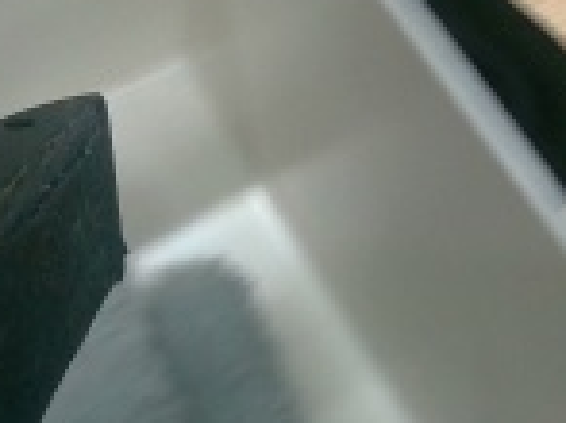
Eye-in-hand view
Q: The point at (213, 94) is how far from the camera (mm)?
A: 266 mm
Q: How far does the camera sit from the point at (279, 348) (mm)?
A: 246 mm
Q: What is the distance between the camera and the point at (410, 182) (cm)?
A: 17.5 cm
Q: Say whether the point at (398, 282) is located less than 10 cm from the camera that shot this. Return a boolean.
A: false
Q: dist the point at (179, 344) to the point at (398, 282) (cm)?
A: 7.4 cm
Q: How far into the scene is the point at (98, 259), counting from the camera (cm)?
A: 10.0 cm
